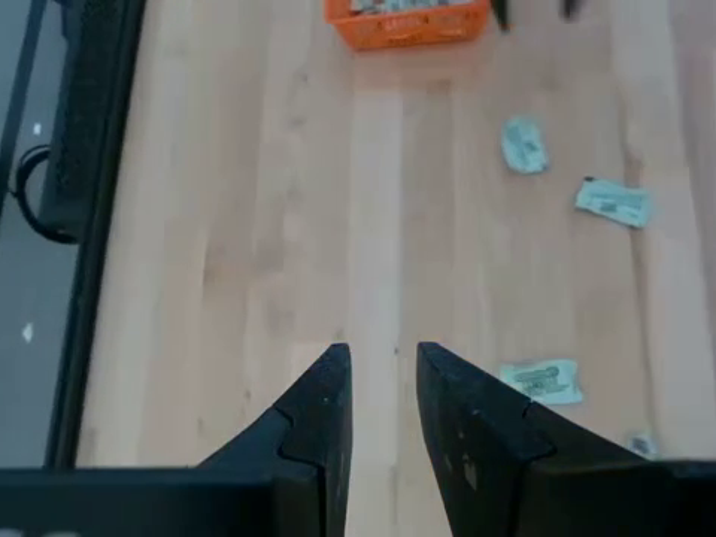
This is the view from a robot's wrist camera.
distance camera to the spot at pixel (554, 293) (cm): 40.1
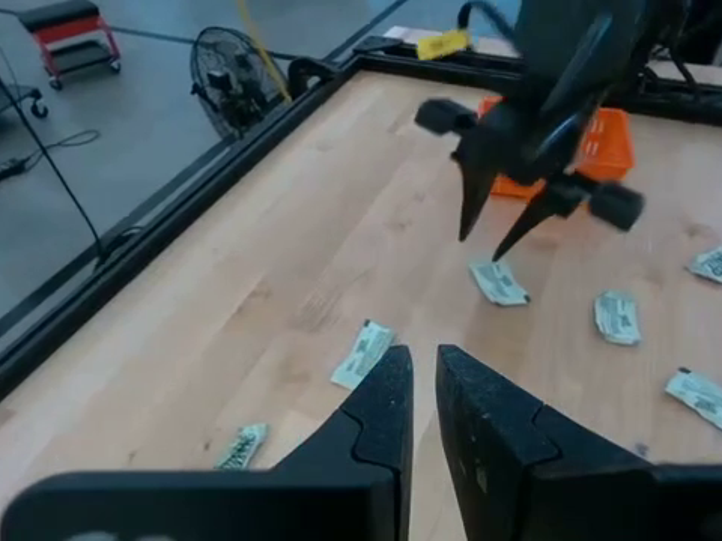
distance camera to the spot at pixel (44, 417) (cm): 35.8
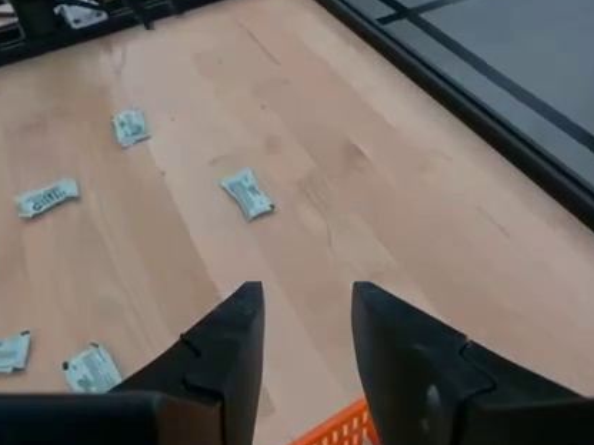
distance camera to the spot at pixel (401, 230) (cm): 40.3
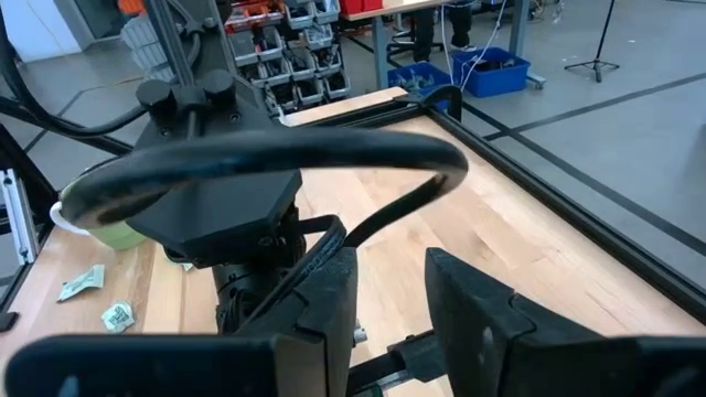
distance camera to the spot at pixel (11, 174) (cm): 55.2
